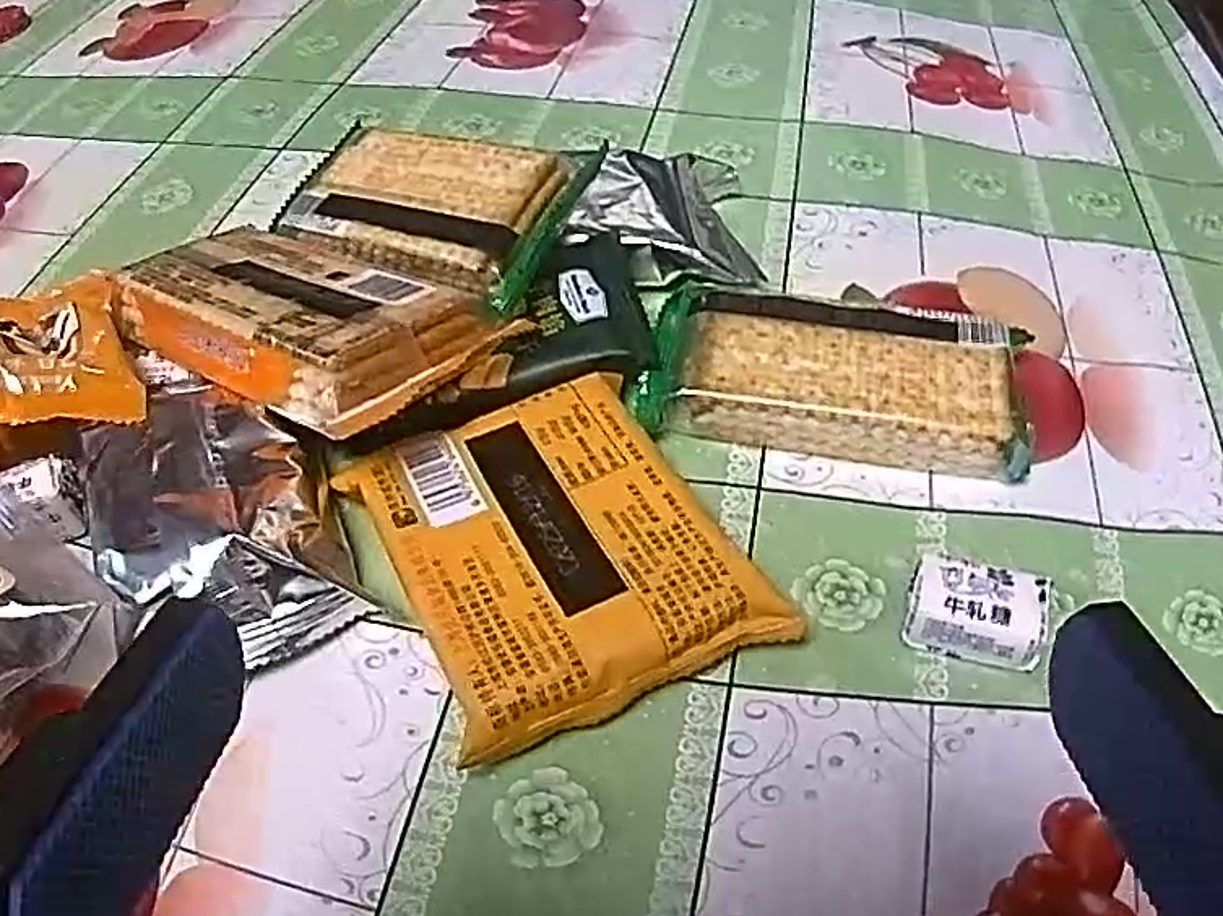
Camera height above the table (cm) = 20
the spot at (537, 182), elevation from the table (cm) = 4
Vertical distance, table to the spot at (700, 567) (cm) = 2
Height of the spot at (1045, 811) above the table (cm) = 0
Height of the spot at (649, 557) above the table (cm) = 2
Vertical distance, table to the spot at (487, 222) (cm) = 4
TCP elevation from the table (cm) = 9
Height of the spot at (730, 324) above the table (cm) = 2
